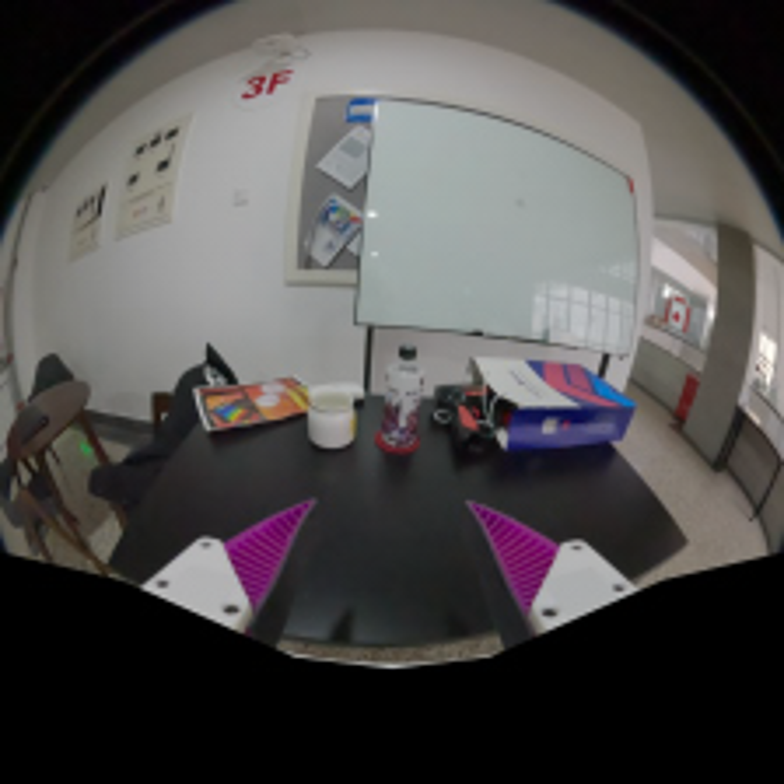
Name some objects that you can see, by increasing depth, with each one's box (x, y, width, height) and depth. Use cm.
- white jar: [308, 385, 52, 63], 52.3 cm
- plastic drink bottle: [374, 346, 50, 106], 54.7 cm
- blue cardboard box: [472, 357, 165, 95], 58.5 cm
- colorful magazine: [192, 378, 116, 52], 63.8 cm
- black and red object: [434, 385, 60, 63], 65.2 cm
- whiteboard: [357, 98, 283, 259], 89.3 cm

